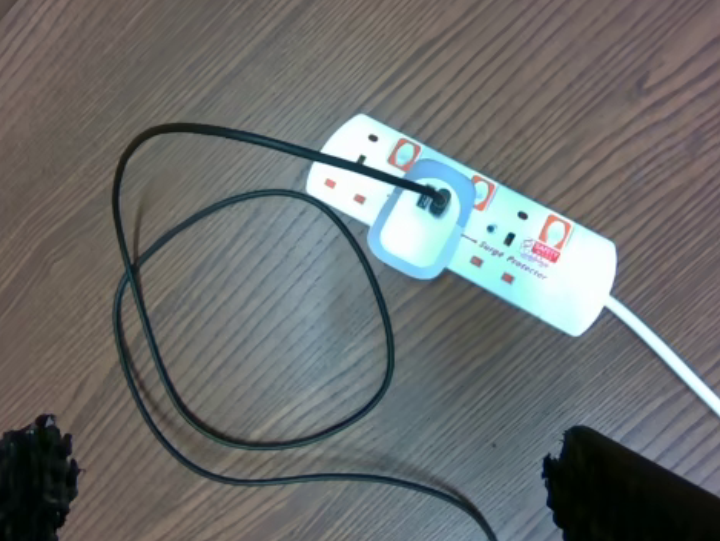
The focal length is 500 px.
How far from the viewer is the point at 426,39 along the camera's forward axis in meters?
0.349

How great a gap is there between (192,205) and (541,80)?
260 millimetres

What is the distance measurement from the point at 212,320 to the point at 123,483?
0.149m

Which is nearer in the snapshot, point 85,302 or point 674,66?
point 674,66

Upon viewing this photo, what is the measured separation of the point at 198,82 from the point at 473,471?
0.344m

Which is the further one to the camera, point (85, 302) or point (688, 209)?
point (85, 302)

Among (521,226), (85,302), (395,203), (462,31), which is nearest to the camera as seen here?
(395,203)

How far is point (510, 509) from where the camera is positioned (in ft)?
1.174

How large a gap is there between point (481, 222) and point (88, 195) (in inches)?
11.44

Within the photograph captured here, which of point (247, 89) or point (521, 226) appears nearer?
point (521, 226)

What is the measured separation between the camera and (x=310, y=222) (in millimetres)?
358

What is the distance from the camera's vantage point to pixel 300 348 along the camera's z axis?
1.187ft

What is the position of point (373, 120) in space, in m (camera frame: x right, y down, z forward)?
(0.009, -0.100, 0.332)

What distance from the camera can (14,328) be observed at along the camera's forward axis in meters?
0.374

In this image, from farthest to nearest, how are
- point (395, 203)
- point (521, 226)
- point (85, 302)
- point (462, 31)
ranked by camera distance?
point (85, 302) → point (462, 31) → point (521, 226) → point (395, 203)

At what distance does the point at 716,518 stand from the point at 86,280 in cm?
39.8

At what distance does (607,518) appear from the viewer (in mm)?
83

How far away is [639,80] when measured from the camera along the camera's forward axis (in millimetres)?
342

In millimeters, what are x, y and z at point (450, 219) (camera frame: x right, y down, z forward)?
(52, -30, 294)

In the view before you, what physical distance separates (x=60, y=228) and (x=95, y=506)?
0.221 meters

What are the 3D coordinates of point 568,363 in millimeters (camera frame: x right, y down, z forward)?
(141, 63, 352)

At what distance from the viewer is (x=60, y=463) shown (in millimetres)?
87

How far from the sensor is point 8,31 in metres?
0.365
